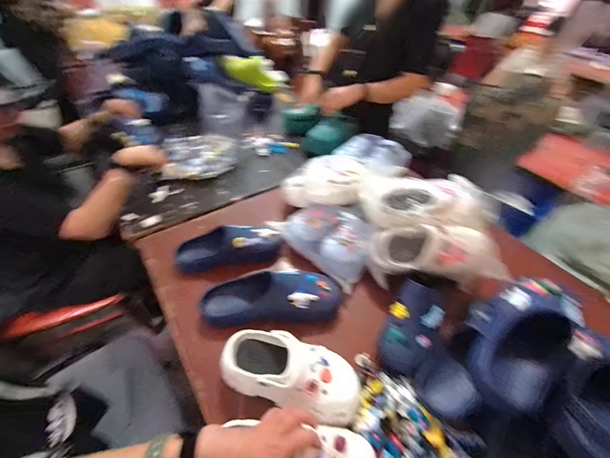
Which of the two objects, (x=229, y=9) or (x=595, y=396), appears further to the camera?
(x=229, y=9)

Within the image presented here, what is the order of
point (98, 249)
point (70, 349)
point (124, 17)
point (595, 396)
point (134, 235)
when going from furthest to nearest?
point (124, 17), point (70, 349), point (98, 249), point (134, 235), point (595, 396)

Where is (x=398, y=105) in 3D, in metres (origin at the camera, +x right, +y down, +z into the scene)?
(0.595, -0.785, 1.674)

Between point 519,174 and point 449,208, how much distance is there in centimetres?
133.4

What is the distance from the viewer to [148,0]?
185.0 cm

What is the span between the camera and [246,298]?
1.944ft

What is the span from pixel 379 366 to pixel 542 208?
164.3cm

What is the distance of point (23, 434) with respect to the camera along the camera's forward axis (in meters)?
0.59

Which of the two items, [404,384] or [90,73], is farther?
[90,73]

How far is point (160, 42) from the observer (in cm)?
106.1

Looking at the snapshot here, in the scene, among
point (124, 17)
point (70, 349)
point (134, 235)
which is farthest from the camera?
point (124, 17)

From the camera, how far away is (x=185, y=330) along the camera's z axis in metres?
0.57

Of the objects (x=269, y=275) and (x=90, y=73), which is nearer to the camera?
(x=269, y=275)

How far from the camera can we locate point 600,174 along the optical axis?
1.57m

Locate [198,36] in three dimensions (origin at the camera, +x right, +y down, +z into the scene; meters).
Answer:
(-0.485, -0.874, 1.196)

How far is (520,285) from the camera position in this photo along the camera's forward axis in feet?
1.60

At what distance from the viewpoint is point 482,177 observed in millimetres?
1616

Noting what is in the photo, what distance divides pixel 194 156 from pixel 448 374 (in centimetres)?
93.4

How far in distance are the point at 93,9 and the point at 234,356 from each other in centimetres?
248.3

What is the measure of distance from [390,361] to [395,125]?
5.271 feet

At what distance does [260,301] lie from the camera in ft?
1.95

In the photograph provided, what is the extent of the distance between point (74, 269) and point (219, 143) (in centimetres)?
70.3

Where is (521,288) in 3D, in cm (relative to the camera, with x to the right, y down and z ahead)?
(39.9, 11.0, 48.4)
